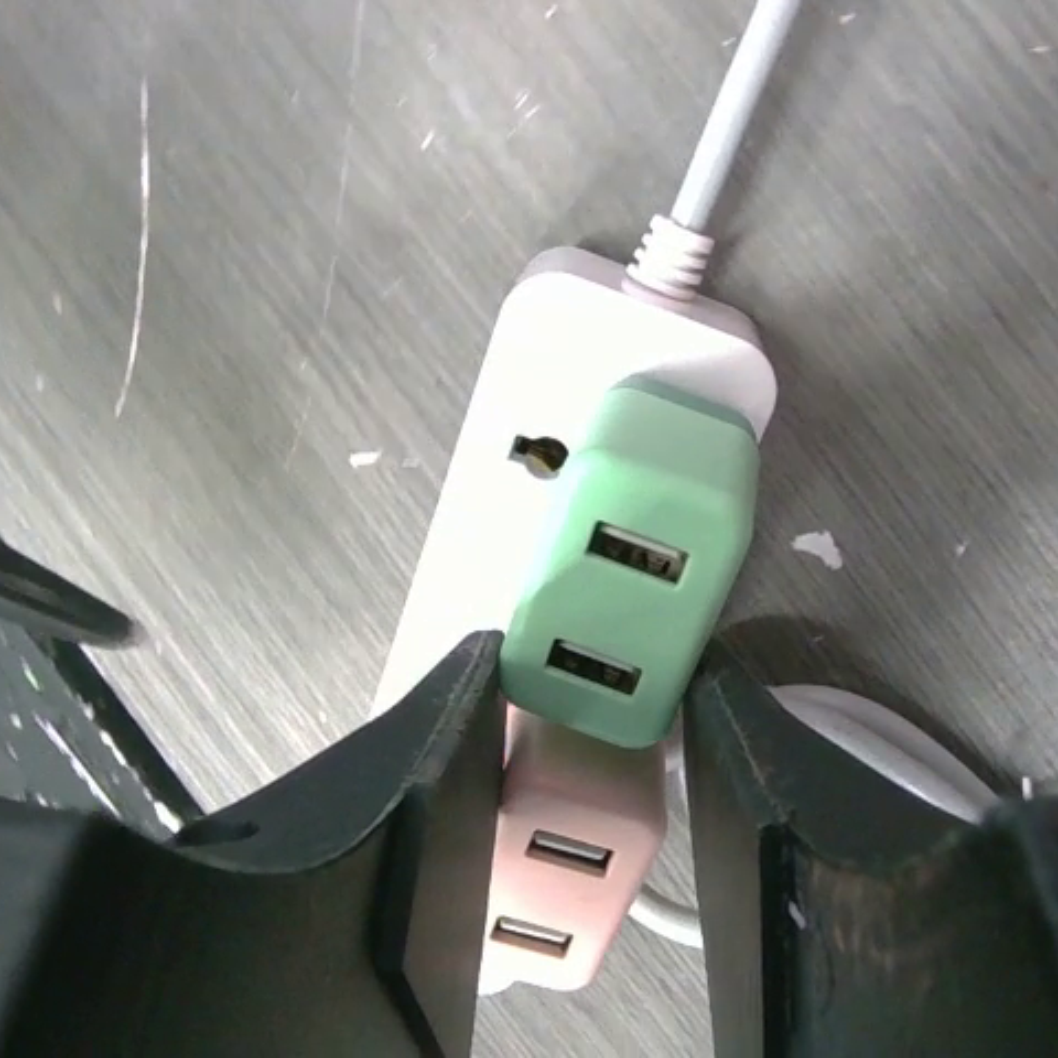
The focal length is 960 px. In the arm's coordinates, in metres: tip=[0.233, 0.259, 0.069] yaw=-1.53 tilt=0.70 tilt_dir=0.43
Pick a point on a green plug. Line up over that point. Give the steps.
Green plug: at (657, 486)
Where the gripper would land: (591, 655)
Offset right in the image ≈ 0.014 m
Offset up in the image ≈ 0.029 m
Image right, in the arm's axes = (cos(yaw), sin(yaw)) = (cos(-1.53), sin(-1.53)) = (0.041, -0.999)
Image up, in the arm's axes = (-sin(yaw), cos(yaw)) = (0.999, 0.041)
Move = offset right × image right + offset up × image up = 0.014 × (0.041, -0.999) + 0.029 × (0.999, 0.041) = (0.030, -0.013) m
Target = tip + move = (0.233, 0.259) + (0.030, -0.013) = (0.263, 0.246) m
Length of the move = √(0.030² + (-0.013)²) = 0.033 m
Lined up before moving (within 0.02 m)? 0.033 ≥ 0.02, so no
